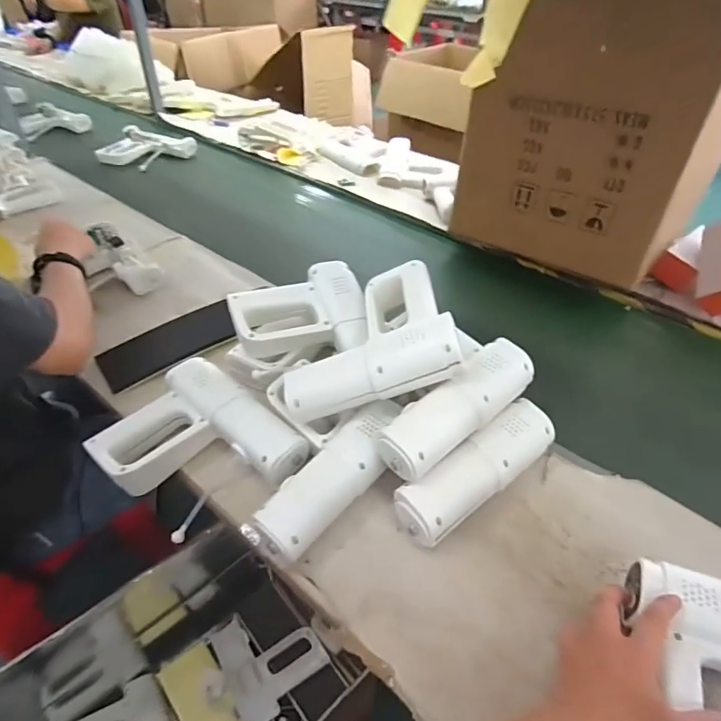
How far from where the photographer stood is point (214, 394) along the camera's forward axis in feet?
1.933

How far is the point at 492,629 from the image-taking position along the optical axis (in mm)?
450

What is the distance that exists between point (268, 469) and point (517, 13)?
497mm

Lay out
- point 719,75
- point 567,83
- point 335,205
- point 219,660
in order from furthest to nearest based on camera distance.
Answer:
point 335,205 > point 219,660 > point 567,83 > point 719,75

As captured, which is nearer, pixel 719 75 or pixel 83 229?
pixel 719 75

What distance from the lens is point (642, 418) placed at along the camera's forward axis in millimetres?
782

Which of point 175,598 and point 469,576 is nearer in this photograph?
point 469,576

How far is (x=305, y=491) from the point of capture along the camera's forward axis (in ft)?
1.651

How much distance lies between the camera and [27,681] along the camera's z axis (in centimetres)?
83.5

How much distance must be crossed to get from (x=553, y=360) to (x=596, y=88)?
440 millimetres

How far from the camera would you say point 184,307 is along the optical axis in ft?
2.755

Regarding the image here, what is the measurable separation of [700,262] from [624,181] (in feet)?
0.824

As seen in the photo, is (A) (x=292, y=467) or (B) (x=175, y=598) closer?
(A) (x=292, y=467)

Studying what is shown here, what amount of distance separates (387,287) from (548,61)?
446 millimetres

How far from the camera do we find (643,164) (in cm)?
70.2

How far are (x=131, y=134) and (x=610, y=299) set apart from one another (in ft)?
4.549

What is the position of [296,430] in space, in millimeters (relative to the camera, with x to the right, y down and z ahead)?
(-78, 85, 565)

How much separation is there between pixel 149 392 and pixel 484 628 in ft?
1.780

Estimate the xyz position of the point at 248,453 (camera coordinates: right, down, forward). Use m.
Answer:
(-0.130, 0.108, 0.541)

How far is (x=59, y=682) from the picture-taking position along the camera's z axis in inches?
34.25

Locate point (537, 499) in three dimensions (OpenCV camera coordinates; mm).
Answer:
(207, 162, 543)

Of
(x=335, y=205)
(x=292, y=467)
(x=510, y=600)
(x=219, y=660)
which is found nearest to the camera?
(x=510, y=600)

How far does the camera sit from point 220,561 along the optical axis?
1.051 meters
